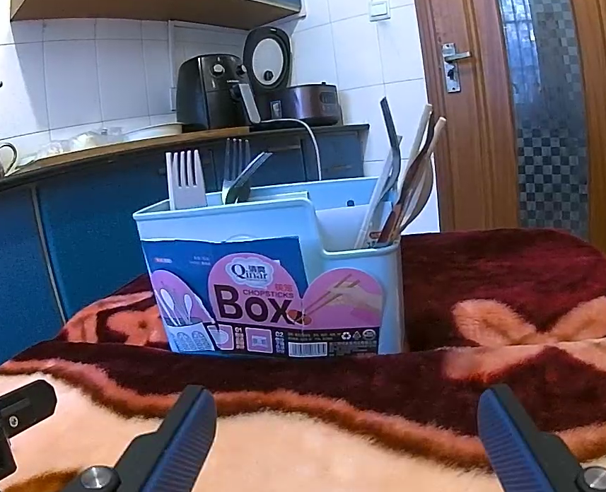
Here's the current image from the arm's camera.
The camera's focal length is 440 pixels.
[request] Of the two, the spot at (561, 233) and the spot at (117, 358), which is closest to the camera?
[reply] the spot at (117, 358)
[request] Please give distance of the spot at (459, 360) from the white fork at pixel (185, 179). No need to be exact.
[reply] 0.21 m
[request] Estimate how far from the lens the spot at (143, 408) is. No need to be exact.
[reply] 0.25 m
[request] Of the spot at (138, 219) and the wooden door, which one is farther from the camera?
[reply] the wooden door
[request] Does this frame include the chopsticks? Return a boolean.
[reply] true
